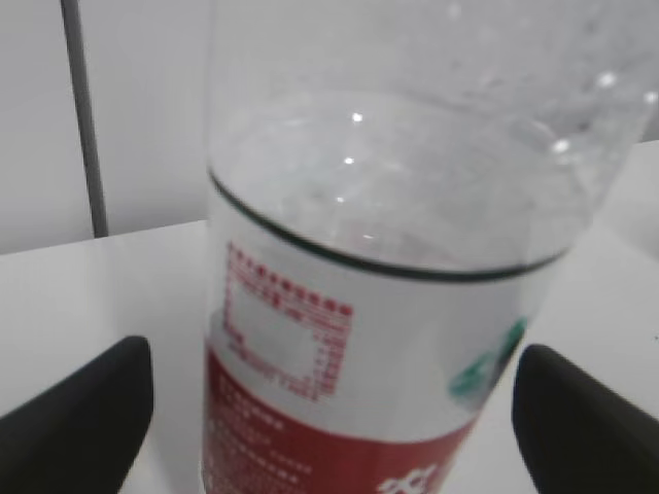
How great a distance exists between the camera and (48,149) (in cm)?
24.5

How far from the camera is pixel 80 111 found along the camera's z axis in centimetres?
25.7

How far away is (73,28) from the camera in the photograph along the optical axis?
24.7 cm

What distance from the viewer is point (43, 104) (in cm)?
24.7

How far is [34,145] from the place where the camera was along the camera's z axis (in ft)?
0.795

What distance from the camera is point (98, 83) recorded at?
0.262m

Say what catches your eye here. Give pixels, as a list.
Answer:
- bottle (391, 258)

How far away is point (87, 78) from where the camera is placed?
0.259 metres

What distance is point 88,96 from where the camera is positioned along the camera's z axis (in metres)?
0.259
